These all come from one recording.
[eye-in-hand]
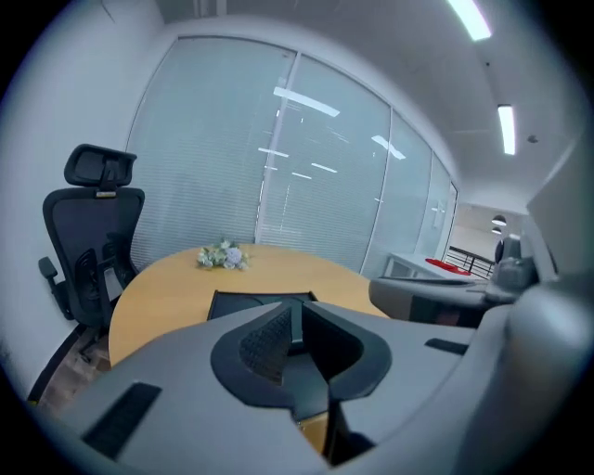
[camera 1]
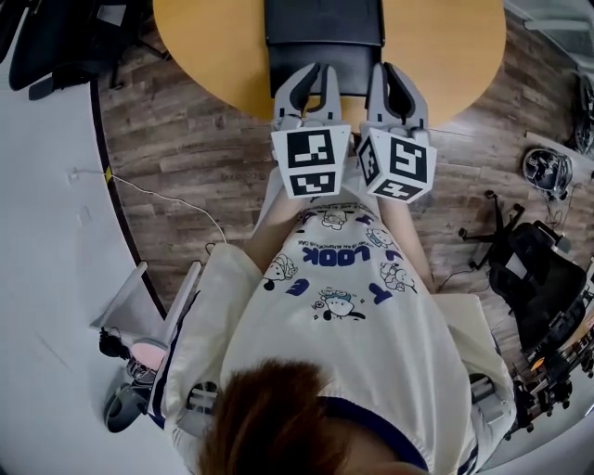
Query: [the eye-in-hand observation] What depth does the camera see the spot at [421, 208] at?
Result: Somewhere near 150.6 cm.
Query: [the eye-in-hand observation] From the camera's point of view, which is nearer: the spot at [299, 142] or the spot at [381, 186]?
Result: Pretty sure it's the spot at [299, 142].
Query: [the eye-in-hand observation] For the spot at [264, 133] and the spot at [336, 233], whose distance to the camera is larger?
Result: That's the spot at [336, 233].
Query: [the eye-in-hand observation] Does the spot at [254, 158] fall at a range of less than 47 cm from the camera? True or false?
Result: False.
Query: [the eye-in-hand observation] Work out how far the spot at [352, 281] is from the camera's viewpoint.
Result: Around 61.2 cm.
